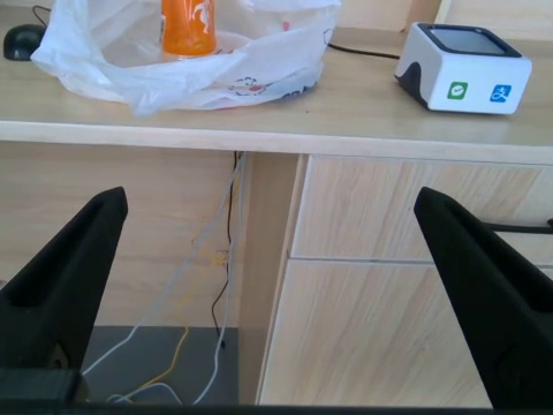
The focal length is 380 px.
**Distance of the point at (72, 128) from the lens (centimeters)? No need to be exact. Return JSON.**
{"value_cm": 31}

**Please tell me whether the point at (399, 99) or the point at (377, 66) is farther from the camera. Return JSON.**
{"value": "point at (377, 66)"}

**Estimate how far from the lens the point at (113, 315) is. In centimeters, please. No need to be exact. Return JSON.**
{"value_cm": 119}

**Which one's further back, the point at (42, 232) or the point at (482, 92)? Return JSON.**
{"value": "point at (42, 232)"}

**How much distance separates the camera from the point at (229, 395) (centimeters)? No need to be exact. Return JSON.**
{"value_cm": 109}

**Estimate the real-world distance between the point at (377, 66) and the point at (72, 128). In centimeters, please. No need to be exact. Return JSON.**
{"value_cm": 41}

